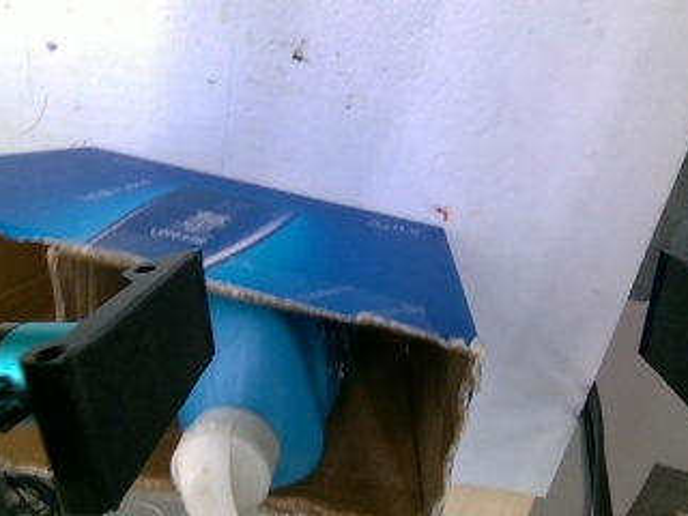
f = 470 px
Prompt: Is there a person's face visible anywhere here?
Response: No, there isn't one.

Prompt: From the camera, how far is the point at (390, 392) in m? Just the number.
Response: 0.284

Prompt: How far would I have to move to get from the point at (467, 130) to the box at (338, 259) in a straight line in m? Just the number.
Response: 0.141

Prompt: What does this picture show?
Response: It shows a robot gripper's view of a blue bottle with a white cap inside an open blue cardboard box.

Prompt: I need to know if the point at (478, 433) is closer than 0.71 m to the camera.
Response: Yes

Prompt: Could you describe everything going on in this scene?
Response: A blue cardboard box with a rough, cut-open side stands against a scuffed white surface, and a blue bottle with a white cap lies inside it. Black gripper parts reach in from the left and right edges. A dark cable is visible near the lower right.

